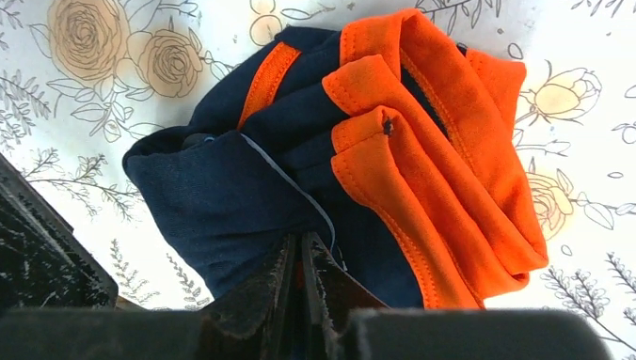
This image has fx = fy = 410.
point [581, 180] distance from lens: 14 cm
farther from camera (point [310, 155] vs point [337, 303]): point [310, 155]
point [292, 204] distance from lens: 14 cm
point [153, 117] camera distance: 17 cm
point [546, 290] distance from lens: 15 cm
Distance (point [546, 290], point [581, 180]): 4 cm
